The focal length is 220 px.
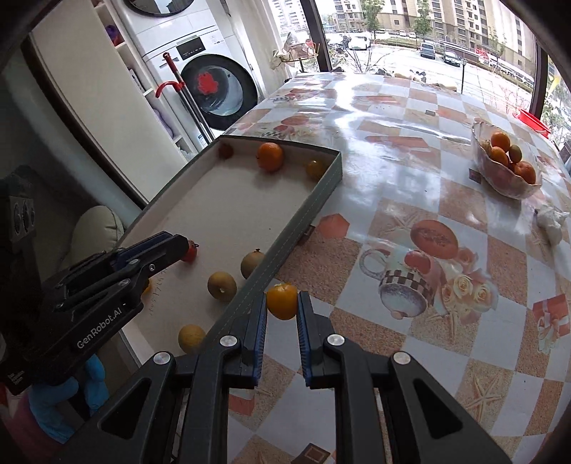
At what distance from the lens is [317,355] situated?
0.238 ft

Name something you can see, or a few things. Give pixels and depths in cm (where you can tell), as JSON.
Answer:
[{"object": "tray", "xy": [310, 213], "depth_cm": 20.4}, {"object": "tomato", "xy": [190, 250]}, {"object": "crumpled white tissue", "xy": [551, 221]}, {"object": "small orange fruit", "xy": [281, 301], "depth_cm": 11.5}]

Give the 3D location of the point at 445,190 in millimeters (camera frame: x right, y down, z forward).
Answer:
(188, -61, 191)

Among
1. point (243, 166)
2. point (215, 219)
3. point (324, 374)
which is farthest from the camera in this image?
point (243, 166)

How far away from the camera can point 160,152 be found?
2.469 ft

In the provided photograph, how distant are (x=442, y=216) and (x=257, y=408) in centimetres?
24.5

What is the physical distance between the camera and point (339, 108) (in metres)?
0.334

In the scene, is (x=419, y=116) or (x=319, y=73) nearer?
(x=419, y=116)

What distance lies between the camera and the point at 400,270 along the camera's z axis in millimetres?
166

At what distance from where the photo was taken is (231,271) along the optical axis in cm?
20.8

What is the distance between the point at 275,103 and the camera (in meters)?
0.414

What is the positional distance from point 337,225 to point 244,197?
0.390 ft

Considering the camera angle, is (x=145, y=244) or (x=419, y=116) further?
(x=419, y=116)

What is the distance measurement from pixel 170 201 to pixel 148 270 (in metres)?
0.196

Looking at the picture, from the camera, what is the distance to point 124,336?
0.557 ft

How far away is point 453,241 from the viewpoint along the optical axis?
0.531 ft

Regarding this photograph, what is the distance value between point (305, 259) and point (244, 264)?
0.055m

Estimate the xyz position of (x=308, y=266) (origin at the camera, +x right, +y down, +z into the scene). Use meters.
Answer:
(0.026, 0.020, 0.194)
